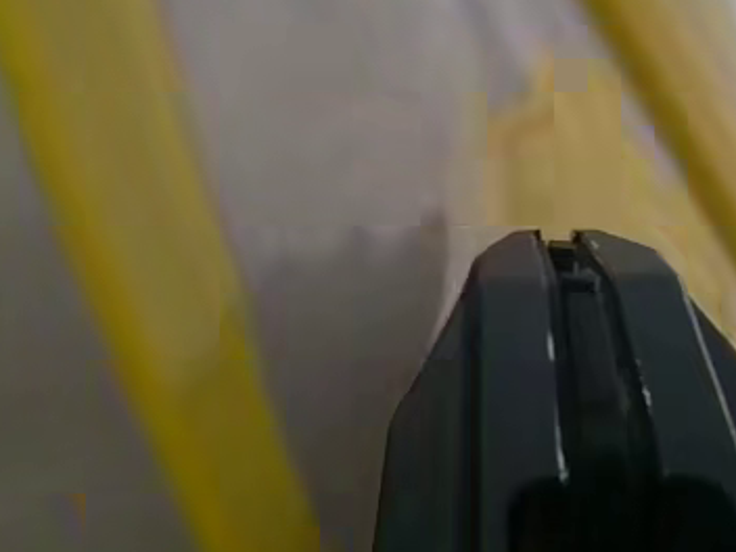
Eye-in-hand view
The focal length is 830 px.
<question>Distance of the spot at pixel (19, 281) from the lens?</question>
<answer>Around 8.9 centimeters</answer>
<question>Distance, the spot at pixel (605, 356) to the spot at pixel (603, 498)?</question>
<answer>Around 1.2 centimeters</answer>
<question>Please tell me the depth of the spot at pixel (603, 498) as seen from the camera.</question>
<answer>Around 6.3 centimeters</answer>
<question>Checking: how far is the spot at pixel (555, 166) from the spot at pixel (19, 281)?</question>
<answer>Around 8.0 centimeters</answer>
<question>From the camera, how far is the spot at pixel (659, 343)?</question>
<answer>Around 6.6 centimeters</answer>
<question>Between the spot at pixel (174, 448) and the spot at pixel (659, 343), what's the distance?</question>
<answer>Around 4.7 centimeters</answer>
